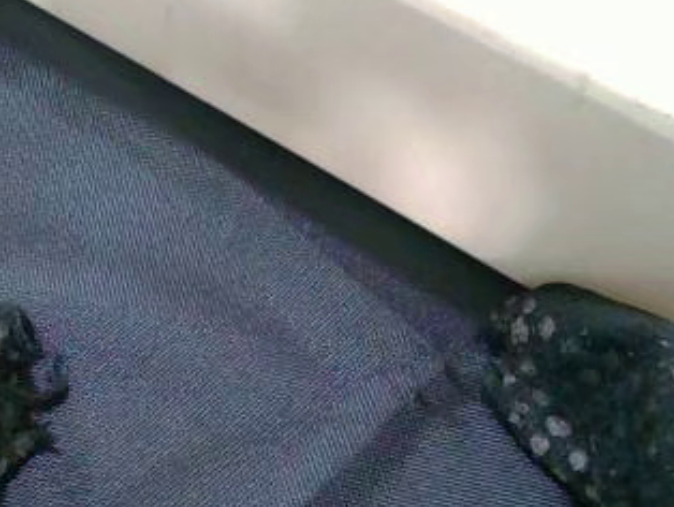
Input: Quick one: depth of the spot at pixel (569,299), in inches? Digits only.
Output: 3.4
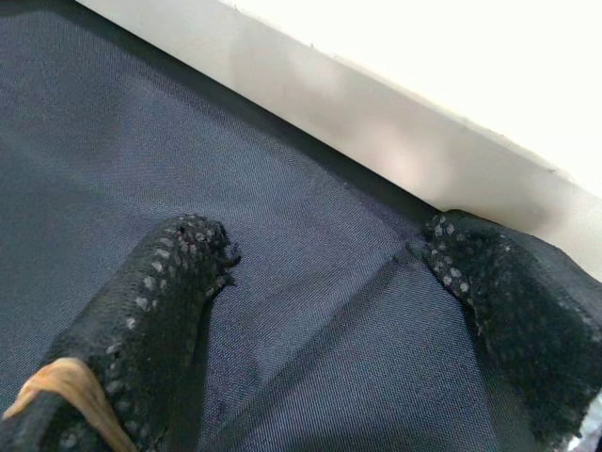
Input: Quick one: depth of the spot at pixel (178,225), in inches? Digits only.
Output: 3.5
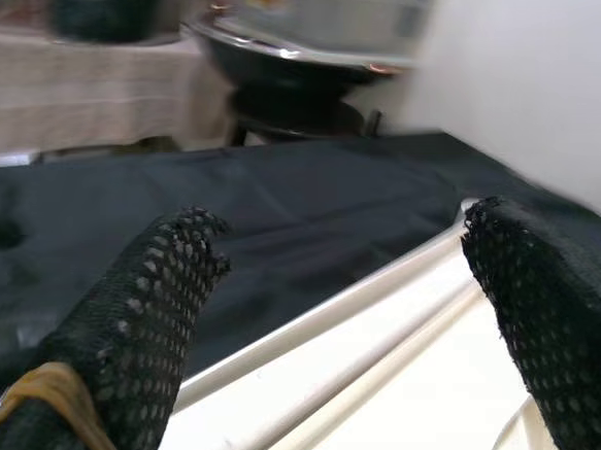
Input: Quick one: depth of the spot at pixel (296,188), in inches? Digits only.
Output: 18.4
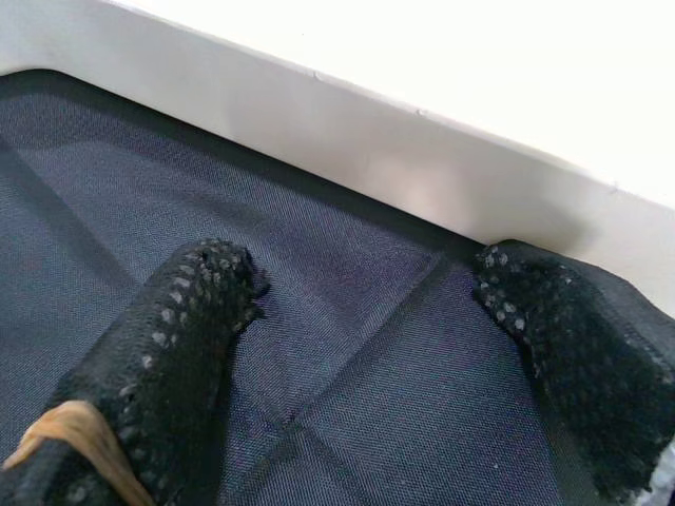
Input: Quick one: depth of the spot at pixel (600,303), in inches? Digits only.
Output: 2.6
